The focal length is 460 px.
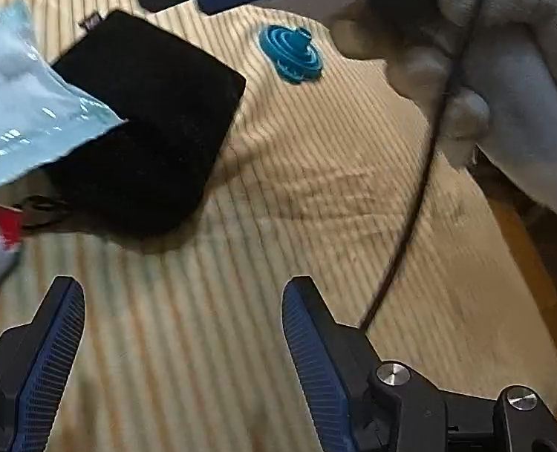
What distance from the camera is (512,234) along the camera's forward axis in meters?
1.06

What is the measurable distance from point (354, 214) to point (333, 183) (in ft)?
0.08

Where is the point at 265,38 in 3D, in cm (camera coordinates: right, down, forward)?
(-0.7, -15.3, 35.4)

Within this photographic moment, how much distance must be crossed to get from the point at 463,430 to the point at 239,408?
0.384 feet

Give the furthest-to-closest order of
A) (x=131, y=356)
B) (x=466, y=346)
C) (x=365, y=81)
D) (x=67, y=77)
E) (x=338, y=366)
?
(x=365, y=81) → (x=466, y=346) → (x=67, y=77) → (x=131, y=356) → (x=338, y=366)

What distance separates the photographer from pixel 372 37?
193 mm

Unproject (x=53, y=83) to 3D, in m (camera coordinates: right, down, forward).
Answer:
(-0.093, -0.059, 0.167)

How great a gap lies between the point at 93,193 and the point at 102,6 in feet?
0.58

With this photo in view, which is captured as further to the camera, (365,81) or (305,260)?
(365,81)

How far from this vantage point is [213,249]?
0.21 meters

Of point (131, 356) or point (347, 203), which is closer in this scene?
point (131, 356)

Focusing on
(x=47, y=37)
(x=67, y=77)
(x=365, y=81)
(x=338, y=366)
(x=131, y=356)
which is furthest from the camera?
(x=365, y=81)

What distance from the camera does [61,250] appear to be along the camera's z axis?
170 mm

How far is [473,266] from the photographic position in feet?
1.12

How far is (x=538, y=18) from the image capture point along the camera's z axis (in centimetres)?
14.8

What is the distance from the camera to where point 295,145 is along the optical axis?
11.57 inches

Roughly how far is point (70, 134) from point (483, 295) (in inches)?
12.09

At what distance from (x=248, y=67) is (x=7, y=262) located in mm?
232

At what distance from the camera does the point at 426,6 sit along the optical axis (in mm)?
167

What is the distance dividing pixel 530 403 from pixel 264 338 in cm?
13.8

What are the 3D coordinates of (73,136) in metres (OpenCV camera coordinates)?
(-0.075, -0.032, 0.154)

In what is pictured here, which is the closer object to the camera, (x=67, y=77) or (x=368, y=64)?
(x=67, y=77)

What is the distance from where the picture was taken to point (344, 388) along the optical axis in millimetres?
83
